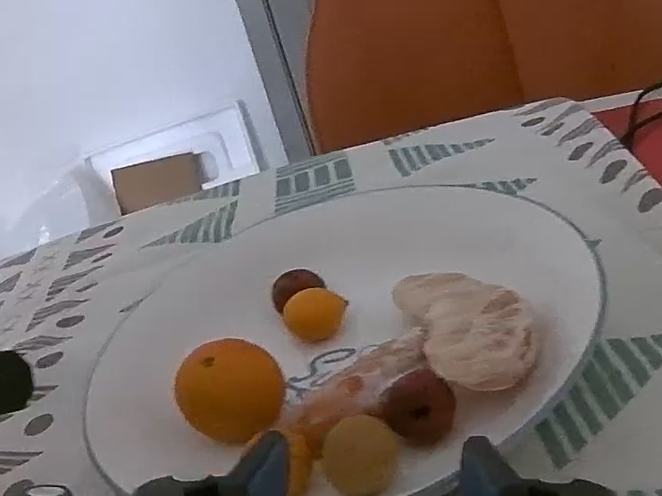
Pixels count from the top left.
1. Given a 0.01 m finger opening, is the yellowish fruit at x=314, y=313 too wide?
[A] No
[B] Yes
[B] Yes
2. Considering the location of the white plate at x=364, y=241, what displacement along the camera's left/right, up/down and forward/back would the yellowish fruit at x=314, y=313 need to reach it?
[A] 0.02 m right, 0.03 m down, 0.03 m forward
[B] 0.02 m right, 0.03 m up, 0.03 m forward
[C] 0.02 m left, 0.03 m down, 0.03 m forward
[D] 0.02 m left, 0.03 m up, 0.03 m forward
[B] 0.02 m right, 0.03 m up, 0.03 m forward
